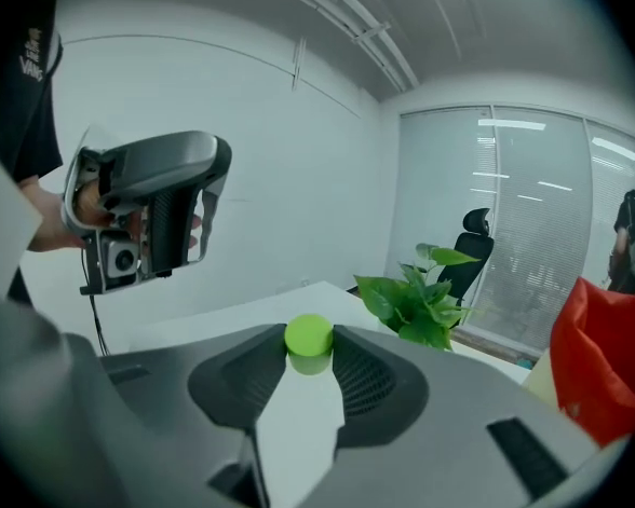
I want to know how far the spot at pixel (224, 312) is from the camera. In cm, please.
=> 37.3 centimetres
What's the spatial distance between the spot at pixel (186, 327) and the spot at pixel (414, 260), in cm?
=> 205.2 centimetres
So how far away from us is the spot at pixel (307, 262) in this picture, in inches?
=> 56.7 inches
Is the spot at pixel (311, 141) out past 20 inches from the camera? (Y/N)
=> Y
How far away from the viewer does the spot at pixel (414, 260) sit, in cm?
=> 175.8 centimetres
